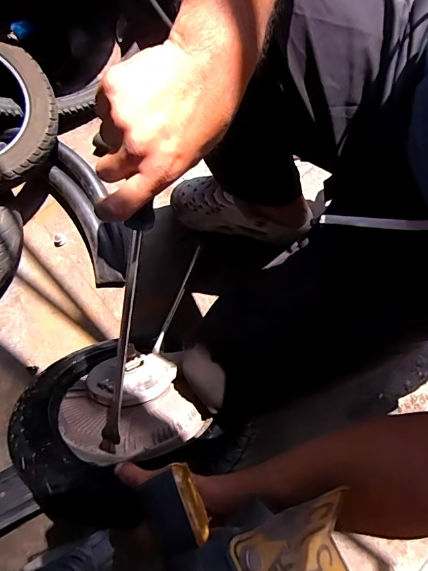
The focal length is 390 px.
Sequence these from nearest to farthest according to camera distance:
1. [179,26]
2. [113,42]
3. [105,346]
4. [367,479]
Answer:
[179,26], [367,479], [105,346], [113,42]

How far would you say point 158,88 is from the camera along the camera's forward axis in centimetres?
27.4

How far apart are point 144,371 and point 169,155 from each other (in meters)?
0.39

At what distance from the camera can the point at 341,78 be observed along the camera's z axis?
0.46 m

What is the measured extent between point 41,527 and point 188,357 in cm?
49.3

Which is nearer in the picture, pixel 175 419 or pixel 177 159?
pixel 177 159

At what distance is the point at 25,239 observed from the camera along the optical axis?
0.84 m

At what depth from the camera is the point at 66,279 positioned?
2.700 feet

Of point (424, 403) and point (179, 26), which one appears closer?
point (179, 26)

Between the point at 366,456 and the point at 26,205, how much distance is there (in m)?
0.79

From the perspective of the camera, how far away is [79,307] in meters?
0.81

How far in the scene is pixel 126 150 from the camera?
0.930 ft

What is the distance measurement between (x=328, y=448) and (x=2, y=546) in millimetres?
701

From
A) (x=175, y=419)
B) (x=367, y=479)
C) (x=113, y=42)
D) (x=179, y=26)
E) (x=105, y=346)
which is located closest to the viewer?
(x=179, y=26)

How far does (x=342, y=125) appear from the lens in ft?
1.59

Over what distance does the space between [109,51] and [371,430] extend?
95.2 centimetres

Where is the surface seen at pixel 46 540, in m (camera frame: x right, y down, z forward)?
(-0.314, 0.476, 0.729)

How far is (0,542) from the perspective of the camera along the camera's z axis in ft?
2.40

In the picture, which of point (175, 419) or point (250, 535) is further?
point (175, 419)

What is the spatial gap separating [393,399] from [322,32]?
0.64 m

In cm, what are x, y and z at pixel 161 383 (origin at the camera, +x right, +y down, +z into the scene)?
(-7.8, 14.4, 57.5)

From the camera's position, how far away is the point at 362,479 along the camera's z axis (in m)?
0.35

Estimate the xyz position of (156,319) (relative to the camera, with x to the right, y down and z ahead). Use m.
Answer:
(-0.120, 0.072, 0.819)
